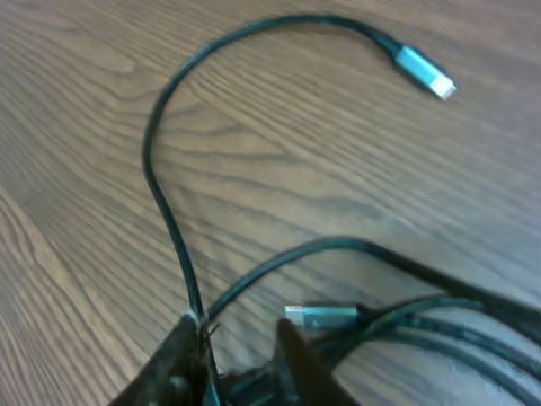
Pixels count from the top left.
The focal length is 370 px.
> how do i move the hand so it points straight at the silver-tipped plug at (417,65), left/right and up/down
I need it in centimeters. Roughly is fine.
right 8 / up 6
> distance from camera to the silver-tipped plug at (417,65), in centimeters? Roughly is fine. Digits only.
17
